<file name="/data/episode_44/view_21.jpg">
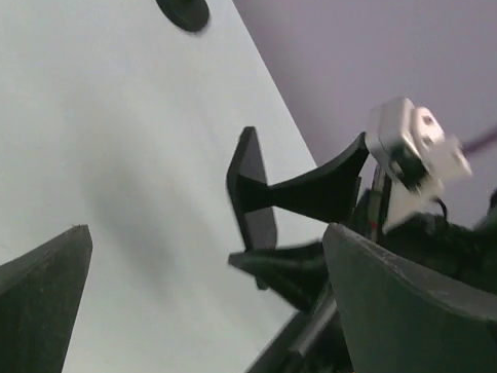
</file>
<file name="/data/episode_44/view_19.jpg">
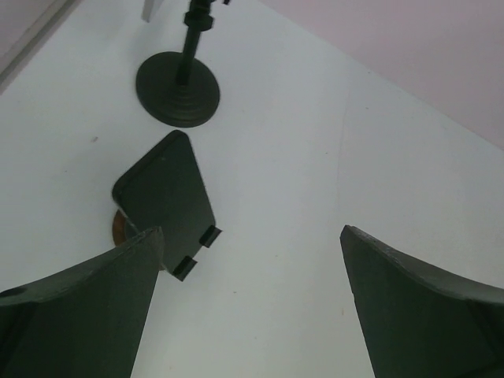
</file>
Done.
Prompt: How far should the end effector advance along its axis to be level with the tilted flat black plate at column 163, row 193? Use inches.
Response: roughly 2.7 in

